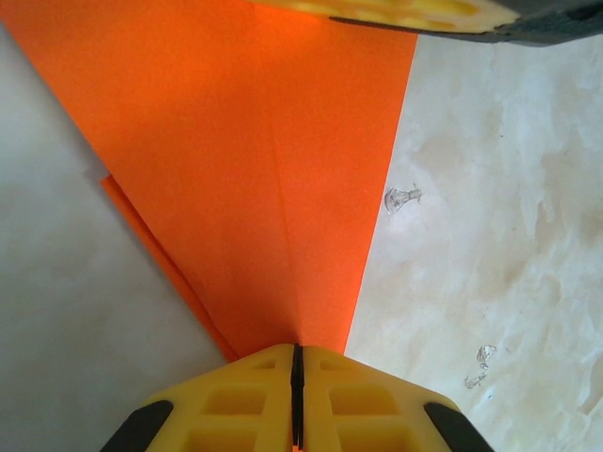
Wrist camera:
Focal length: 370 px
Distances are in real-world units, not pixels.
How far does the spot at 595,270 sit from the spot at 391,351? 12.3 cm.
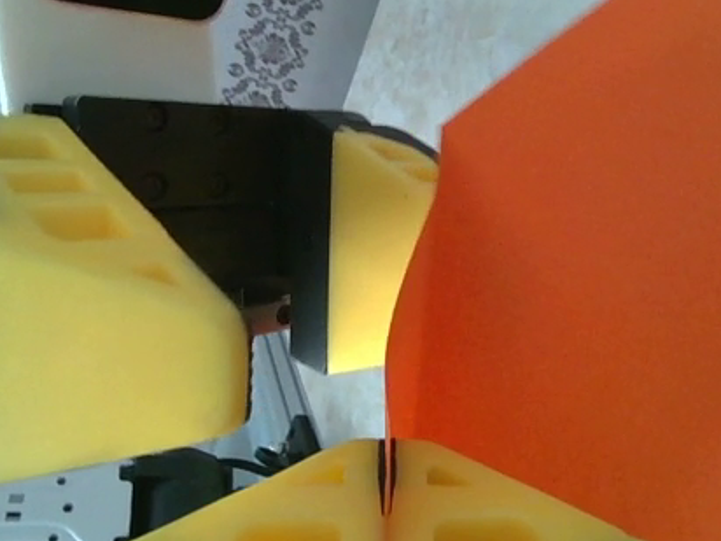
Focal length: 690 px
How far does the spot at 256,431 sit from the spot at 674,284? 62.0 cm.
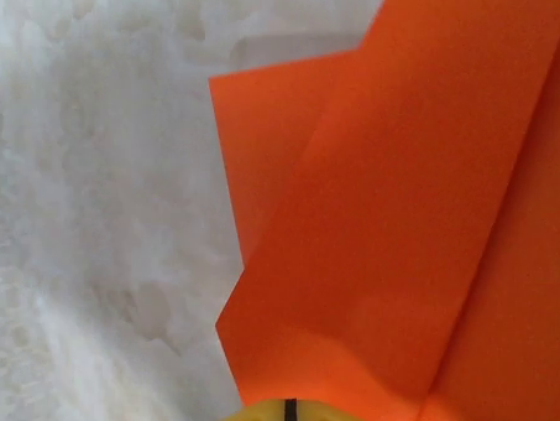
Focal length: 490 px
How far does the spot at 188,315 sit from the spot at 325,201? 9.6 cm.
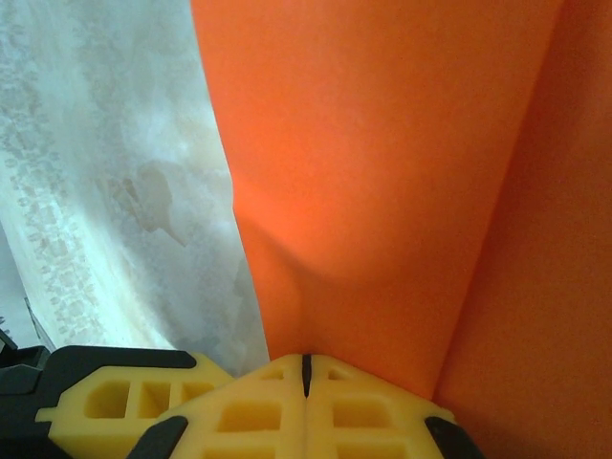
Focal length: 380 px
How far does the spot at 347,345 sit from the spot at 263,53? 6.4 cm.
